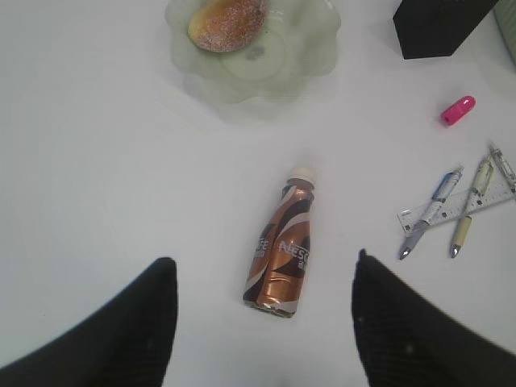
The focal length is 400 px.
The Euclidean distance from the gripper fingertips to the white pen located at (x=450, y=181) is 44.6 centimeters.
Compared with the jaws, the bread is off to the left.
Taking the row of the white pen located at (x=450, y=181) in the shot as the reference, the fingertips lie below it.
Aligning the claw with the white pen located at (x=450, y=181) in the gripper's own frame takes 23.4 centimeters to the right and 10.6 centimeters down.
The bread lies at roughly 48.7 centimeters from the camera.
